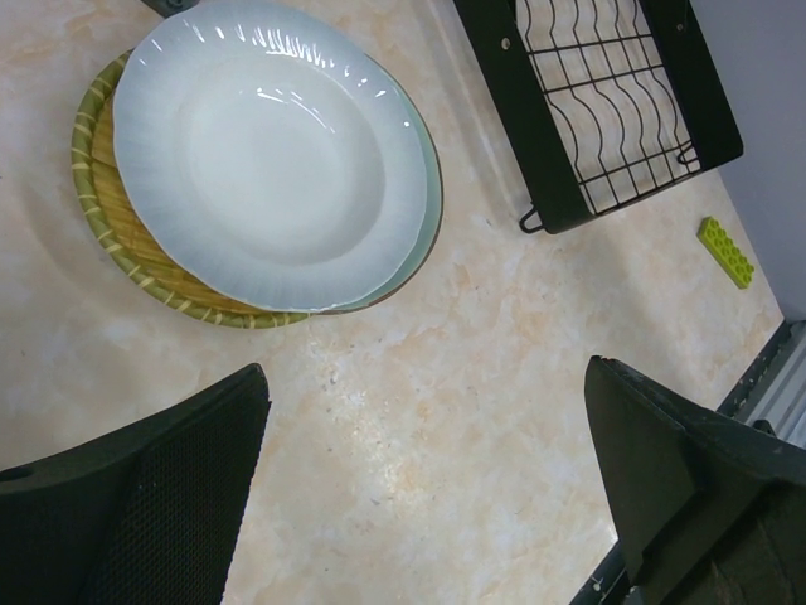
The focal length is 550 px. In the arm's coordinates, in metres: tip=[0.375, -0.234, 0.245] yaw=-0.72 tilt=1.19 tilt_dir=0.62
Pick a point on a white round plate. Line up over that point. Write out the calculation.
White round plate: pixel (266, 141)
Spot straight below the gripper: (250, 413)
Error right in the image ≈ -0.013 m (measured in the arm's xy plane; from this camera angle, the point appears right of the landing spot)
Error up in the image ≈ 0.162 m
Image right, in the arm's axes = (cos(yaw), sin(yaw)) = (cos(-0.72), sin(-0.72)) = (0.752, -0.659)
Image up, in the arm's axes = (-sin(yaw), cos(yaw)) = (0.659, 0.752)
Move = error right · image right + error up · image up = -0.013 · (0.752, -0.659) + 0.162 · (0.659, 0.752) = (0.097, 0.130) m
Target = tip + move = (0.375, -0.234) + (0.097, 0.130) = (0.472, -0.104) m
Length of the move = √(0.097² + 0.130²) = 0.162 m
Lined up before the move (within 0.02 m)? 0.162 ≥ 0.02, so no
